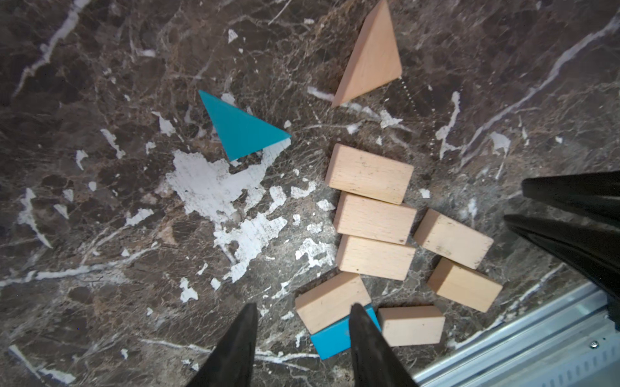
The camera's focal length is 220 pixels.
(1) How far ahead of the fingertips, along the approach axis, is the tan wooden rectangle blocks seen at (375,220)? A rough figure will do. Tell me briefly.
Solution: 8 cm along the approach axis.
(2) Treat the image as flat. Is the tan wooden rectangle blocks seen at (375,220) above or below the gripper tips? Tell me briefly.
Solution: The tan wooden rectangle blocks seen at (375,220) appears above the gripper tips in the image.
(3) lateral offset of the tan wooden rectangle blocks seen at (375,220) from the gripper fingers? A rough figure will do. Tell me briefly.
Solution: Close to 6 cm to the right.
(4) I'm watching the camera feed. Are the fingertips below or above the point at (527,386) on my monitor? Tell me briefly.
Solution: The fingertips appear above the point at (527,386) in the camera image.
